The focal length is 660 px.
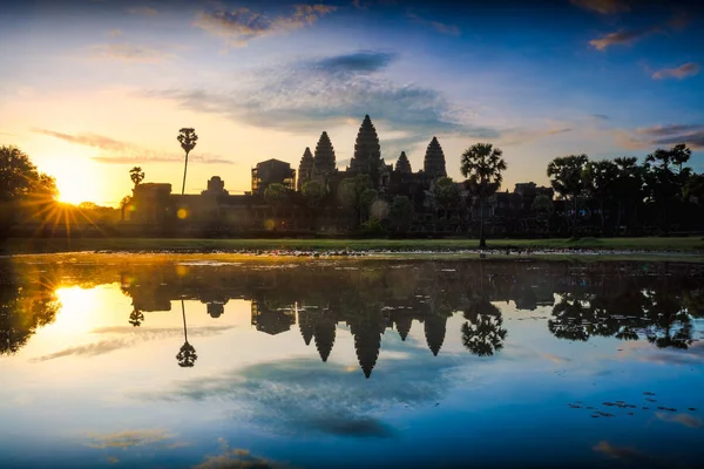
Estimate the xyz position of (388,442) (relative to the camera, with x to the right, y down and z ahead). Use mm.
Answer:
(445, 2506, 7887)

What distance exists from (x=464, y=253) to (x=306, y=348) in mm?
42081

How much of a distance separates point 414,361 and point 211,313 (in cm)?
775

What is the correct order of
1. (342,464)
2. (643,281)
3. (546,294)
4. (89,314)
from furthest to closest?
(643,281), (546,294), (89,314), (342,464)

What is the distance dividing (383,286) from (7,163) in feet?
198

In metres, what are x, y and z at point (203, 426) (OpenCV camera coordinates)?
(-1.91, 2.47, 8.45)

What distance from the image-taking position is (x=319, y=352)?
12742 millimetres

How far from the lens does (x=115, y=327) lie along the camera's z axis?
1579 centimetres

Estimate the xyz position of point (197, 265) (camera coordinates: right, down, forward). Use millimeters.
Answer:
(-8672, 1748, 36844)

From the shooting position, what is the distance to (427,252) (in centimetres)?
5500

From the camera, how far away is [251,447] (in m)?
7.73

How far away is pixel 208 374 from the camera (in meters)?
11.1

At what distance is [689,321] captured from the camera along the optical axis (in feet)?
53.4

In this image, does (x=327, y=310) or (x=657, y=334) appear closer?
(x=657, y=334)

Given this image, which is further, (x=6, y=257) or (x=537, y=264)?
(x=6, y=257)

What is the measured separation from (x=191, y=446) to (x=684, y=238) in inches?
2753

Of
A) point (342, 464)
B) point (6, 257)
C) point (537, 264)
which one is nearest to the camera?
point (342, 464)

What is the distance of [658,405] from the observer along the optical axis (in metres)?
9.14

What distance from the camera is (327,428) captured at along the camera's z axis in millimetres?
8422

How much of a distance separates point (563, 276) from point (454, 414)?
22695mm

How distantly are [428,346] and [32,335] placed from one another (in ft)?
28.7

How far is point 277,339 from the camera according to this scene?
14.0 metres

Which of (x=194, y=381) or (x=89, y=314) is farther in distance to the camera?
(x=89, y=314)
